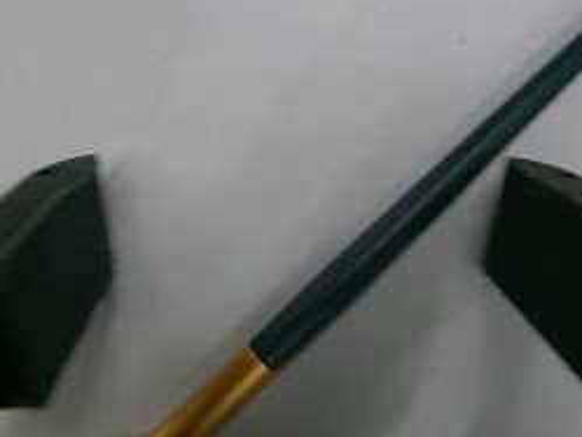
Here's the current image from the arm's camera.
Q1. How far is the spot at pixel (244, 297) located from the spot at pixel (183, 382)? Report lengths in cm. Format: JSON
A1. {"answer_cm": 2.0}

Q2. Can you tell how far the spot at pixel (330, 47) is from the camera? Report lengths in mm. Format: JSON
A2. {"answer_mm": 102}

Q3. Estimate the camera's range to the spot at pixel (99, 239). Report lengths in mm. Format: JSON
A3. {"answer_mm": 86}

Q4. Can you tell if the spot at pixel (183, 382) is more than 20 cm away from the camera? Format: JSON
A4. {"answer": false}

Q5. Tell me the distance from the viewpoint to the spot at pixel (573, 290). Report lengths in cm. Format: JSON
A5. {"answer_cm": 7.2}

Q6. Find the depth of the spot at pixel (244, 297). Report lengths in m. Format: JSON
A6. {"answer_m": 0.098}

